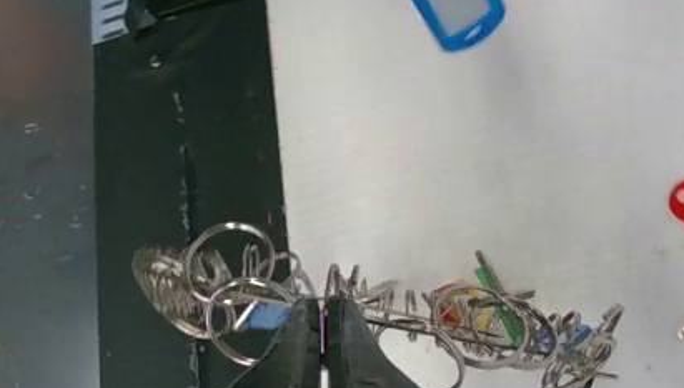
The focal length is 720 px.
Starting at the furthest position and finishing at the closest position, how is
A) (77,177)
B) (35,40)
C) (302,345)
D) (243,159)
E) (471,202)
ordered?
(35,40)
(77,177)
(243,159)
(471,202)
(302,345)

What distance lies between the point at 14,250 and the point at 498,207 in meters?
0.308

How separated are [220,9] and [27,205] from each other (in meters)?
0.179

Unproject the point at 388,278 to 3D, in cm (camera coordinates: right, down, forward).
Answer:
(2.4, 4.5, 37.7)

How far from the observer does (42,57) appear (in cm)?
49.2

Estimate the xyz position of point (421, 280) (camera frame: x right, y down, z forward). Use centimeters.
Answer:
(4.1, 4.5, 37.1)

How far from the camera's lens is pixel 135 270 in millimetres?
420

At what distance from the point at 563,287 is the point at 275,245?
155 mm

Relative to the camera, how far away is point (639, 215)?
1.136 feet

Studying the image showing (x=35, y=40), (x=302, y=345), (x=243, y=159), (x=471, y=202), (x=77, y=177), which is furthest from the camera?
(x=35, y=40)

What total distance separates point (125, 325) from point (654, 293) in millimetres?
289

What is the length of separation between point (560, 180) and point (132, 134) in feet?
0.845

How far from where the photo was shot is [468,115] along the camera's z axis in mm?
386

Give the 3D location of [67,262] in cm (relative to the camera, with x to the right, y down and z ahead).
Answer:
(-17.2, 4.3, 44.5)

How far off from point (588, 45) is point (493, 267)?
12.5cm

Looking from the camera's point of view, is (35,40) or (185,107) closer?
(185,107)

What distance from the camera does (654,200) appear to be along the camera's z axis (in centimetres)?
34.6

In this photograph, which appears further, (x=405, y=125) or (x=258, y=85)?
(x=258, y=85)

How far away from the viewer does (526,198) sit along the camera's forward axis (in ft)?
1.198

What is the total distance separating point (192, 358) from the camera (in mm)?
399

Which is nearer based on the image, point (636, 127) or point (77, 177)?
point (636, 127)

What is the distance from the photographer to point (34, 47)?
1.627 feet

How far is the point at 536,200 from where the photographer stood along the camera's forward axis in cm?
36.4
